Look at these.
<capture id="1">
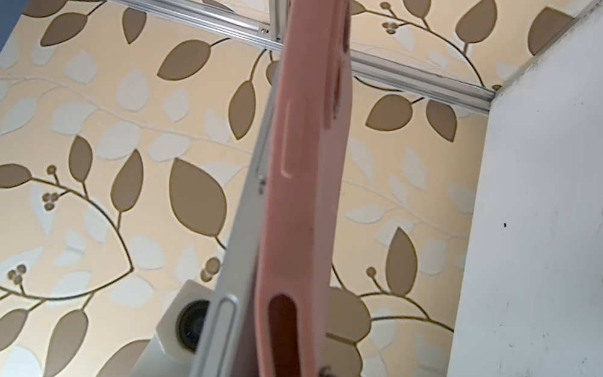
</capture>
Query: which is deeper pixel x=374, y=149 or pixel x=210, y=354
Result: Pixel x=374, y=149.
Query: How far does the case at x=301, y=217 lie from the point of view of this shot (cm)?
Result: 7.3 centimetres.
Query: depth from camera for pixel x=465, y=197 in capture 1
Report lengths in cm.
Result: 76.8 centimetres.
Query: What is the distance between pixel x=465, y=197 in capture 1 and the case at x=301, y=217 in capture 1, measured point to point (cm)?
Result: 76.0 centimetres.
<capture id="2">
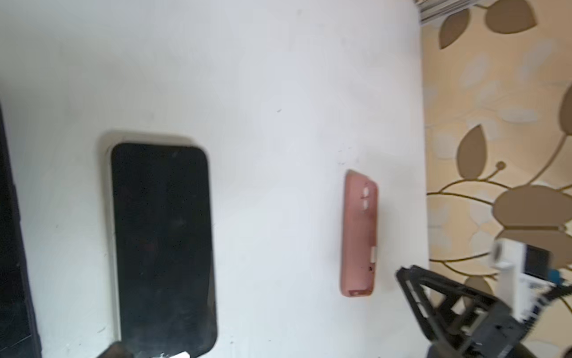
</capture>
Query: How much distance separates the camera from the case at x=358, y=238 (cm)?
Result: 41.0 centimetres.
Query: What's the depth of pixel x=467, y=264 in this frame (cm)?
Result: 63.1 centimetres.
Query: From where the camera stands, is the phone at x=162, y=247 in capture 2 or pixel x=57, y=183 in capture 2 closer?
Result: Pixel x=57, y=183 in capture 2.
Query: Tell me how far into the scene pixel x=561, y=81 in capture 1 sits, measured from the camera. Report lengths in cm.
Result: 51.8 centimetres.
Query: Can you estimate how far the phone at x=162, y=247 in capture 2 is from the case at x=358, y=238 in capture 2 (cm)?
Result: 27.9 centimetres.
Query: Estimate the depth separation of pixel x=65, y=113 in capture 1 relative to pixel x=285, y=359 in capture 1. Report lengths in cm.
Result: 70.0 centimetres.
